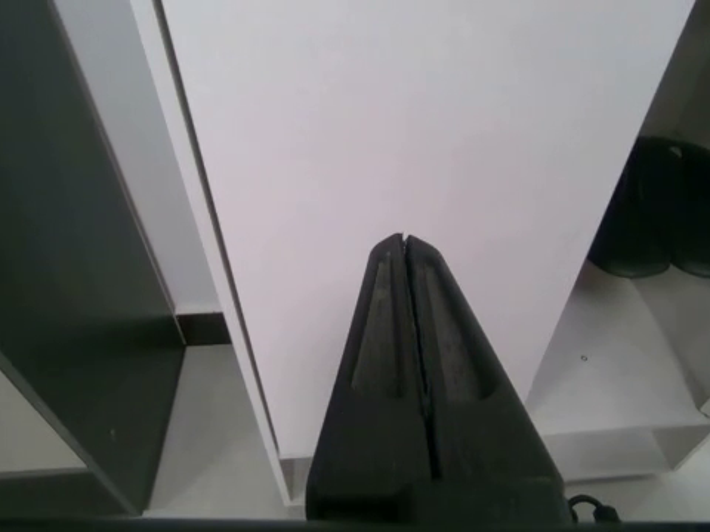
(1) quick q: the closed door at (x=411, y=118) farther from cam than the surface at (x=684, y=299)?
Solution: No.
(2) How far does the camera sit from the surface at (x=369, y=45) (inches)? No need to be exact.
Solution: Approximately 9 in.
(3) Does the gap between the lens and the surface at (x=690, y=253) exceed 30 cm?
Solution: Yes.
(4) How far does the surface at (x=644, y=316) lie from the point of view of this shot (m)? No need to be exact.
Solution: Approximately 0.58 m.
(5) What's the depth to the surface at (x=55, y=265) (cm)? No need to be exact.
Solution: Approximately 41 cm.
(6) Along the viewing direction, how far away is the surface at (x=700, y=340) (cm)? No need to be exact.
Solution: Approximately 50 cm.
